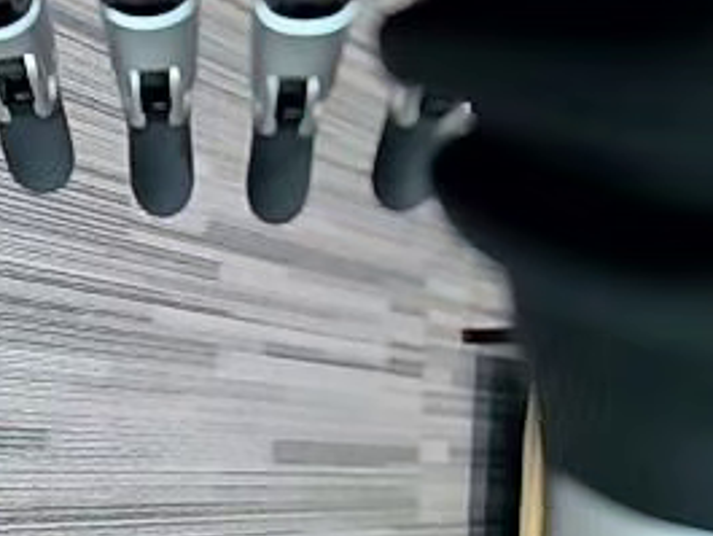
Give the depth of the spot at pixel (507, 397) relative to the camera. 54.3 inches
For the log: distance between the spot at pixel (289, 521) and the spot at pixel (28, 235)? 18.1 inches
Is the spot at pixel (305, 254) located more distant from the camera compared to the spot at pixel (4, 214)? Yep
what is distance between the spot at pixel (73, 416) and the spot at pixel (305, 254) 14.2 inches
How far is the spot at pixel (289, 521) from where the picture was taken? 38.4 inches
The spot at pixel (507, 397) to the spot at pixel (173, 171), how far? 49.5 inches
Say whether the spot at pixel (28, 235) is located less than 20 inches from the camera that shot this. Nope
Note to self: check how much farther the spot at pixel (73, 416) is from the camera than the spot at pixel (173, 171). 23.2 inches
